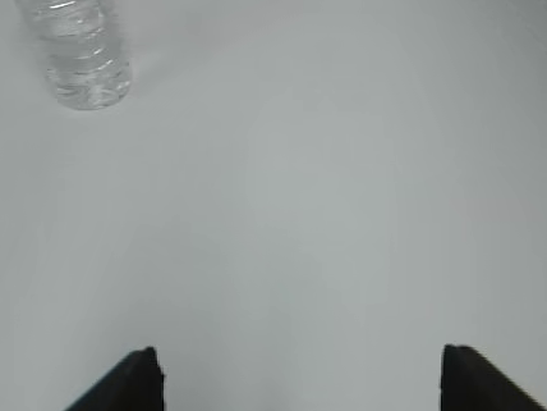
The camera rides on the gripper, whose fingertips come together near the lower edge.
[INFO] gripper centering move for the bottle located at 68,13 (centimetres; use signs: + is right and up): [-14.5, 4.8]
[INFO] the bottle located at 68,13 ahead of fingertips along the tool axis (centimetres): 34.8
